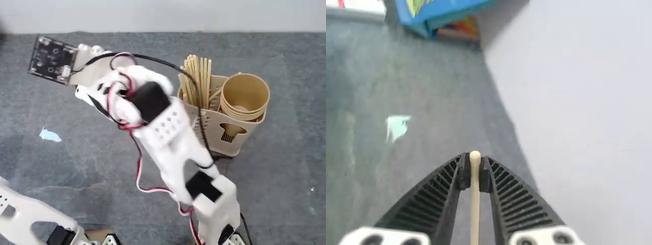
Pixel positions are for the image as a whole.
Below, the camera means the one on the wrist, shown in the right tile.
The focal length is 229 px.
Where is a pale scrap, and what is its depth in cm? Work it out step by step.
Location: (398, 127)
Opposite edges: (398, 114), (398, 138)
Size in pixels = 138 - 114 = 24 px
Physical size ~ 3.9 cm
Depth = focal length * physical size / size in pixels = 229 * 3.9 / 24 = 37.2 cm
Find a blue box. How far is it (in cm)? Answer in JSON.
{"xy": [438, 10], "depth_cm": 45.0}
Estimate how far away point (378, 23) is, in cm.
43.1
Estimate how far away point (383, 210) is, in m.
0.309
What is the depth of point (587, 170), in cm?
42.3
